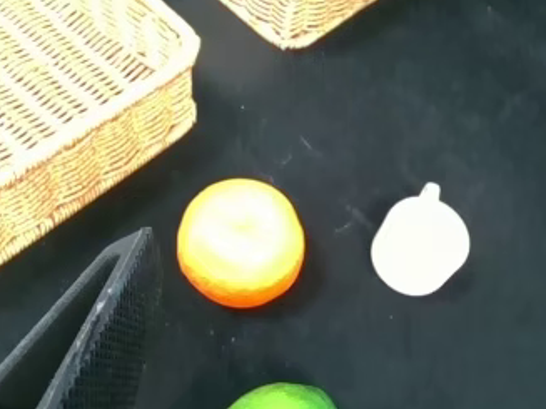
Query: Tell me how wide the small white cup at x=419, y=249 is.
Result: 2.5 inches or so.
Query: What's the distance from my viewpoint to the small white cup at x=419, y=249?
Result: Approximately 12.9 inches.
